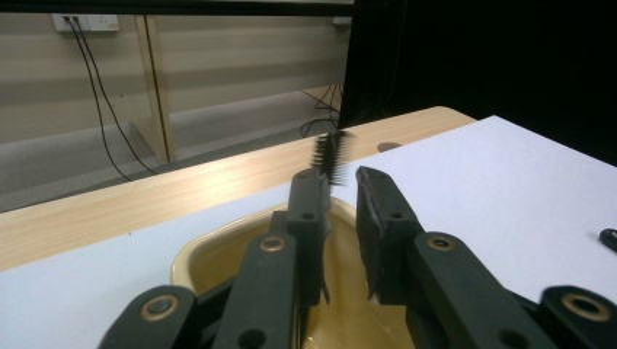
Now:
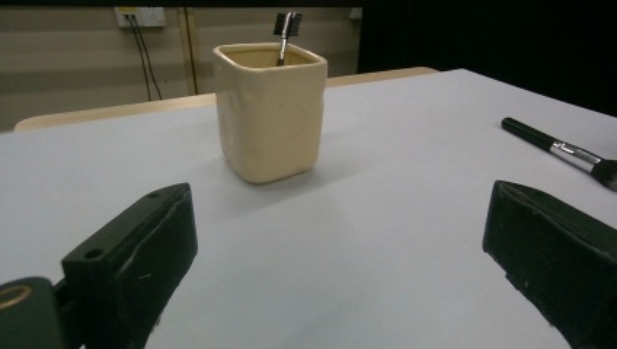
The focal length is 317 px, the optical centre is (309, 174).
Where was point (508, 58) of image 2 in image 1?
[517, 85]
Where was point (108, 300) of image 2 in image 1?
on the gripper
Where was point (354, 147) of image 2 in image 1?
hidden
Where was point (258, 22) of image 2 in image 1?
[232, 27]
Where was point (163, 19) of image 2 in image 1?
[116, 22]
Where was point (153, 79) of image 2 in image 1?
[104, 93]
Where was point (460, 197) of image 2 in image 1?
out of view
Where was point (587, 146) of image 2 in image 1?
out of view
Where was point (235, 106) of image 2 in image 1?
out of view
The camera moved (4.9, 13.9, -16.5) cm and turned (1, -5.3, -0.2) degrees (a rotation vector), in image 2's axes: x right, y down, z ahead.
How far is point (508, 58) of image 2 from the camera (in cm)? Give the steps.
Same point in image 1: (517, 85)
Lens distortion: small
Without the rotation = (517, 85) rotated by (-1, 5.3, 0.2) degrees = (561, 86)
Parallax in x = 561 − 508 = 53 px
Pixels from centre = 561 − 309 = 252 px
Depth = (focal length × move right − pixels from centre × move ahead) ÷ parallax = (317 × 4.9 − 252 × (-16.5)) ÷ 53 = (1553.3 − (-4158)) ÷ 53 = 5711.3 ÷ 53 = 107.8 cm
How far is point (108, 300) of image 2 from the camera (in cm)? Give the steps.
Same point in image 1: it moves with the camera, so can't triangulate
Depth by eye ≈ 5.8 cm
